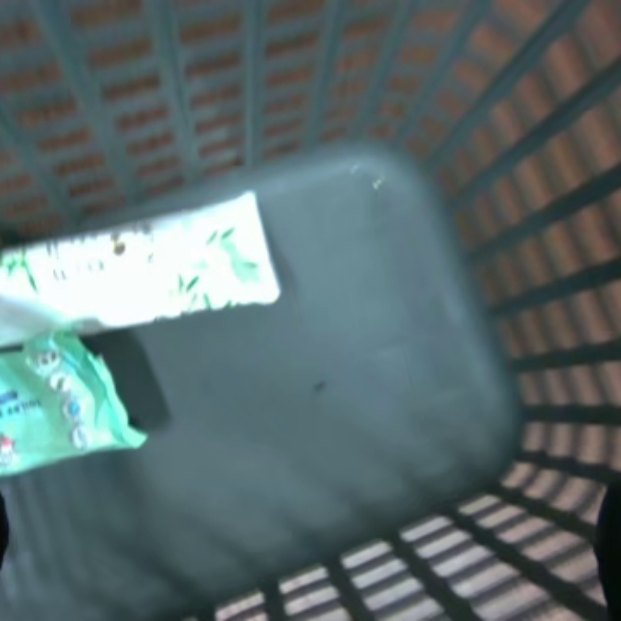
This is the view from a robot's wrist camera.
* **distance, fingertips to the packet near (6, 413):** 24.8 cm
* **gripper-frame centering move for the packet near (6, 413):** 15.0 cm to the left and 10.4 cm down
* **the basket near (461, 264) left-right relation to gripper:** Right
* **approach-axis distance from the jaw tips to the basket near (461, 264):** 25.5 cm
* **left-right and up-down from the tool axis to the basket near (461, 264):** 10.4 cm to the right and 5.4 cm down
